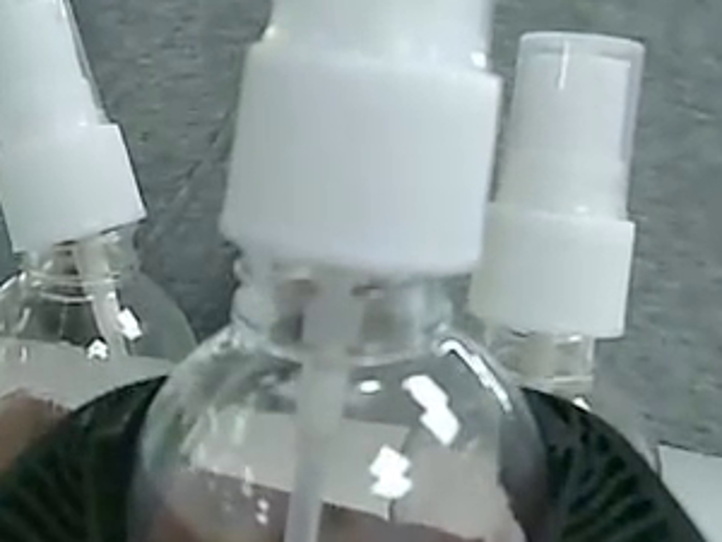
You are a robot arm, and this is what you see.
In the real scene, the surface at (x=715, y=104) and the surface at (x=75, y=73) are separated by 198 mm, point to point.
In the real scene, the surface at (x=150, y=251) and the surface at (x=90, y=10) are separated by 92 mm, point to point.
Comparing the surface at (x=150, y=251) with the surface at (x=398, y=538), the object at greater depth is the surface at (x=150, y=251).
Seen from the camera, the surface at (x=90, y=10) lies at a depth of 398 mm.
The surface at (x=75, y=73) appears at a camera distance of 177 mm.
